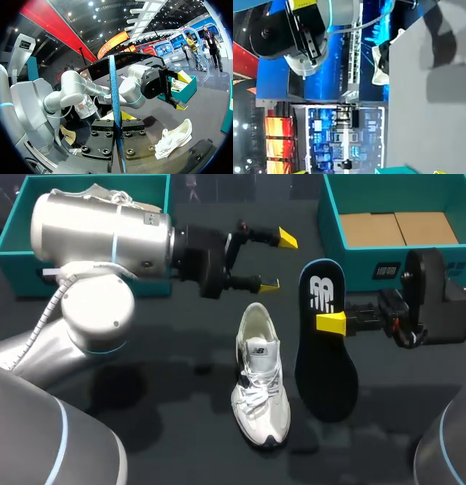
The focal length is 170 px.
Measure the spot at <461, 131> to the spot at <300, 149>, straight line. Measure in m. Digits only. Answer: 6.36
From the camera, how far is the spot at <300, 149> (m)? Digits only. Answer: 5.90
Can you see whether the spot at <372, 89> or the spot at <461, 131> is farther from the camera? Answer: spot at <372, 89>
